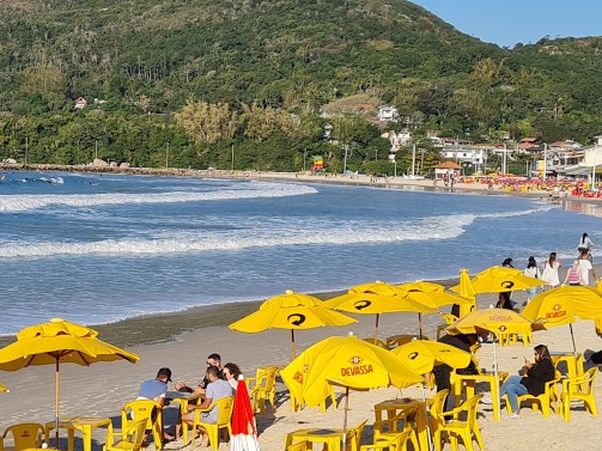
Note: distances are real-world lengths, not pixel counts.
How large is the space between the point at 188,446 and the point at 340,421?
2.02m

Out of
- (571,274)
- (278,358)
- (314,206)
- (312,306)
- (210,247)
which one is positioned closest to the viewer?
(312,306)

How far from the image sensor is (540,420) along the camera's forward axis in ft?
41.3

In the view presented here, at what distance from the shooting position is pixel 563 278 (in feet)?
79.1

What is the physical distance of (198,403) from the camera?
12.0 m

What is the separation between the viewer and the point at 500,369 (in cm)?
1575

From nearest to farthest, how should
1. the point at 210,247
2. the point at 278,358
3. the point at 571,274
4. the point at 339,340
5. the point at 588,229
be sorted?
1. the point at 339,340
2. the point at 278,358
3. the point at 571,274
4. the point at 210,247
5. the point at 588,229

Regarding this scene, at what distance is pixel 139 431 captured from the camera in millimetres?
11066

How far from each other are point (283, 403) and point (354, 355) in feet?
15.4

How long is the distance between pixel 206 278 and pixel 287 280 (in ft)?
6.45

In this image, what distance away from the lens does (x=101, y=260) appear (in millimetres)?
31202

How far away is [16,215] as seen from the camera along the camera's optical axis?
170 feet

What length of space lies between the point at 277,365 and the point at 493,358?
3047mm

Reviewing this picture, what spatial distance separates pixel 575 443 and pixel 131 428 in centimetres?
426

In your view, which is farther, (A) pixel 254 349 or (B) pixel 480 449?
(A) pixel 254 349

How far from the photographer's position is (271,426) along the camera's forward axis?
42.1ft

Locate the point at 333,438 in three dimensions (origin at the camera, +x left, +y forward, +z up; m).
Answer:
(-0.26, 10.16, -1.87)

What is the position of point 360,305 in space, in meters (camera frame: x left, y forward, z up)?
(-0.69, 14.15, -0.98)

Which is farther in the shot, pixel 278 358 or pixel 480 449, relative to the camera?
pixel 278 358

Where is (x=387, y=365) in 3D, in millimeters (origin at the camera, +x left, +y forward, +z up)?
(-687, 9678, -1163)

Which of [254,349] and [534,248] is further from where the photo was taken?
[534,248]

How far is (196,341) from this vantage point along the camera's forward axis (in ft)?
59.9

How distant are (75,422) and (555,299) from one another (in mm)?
6332
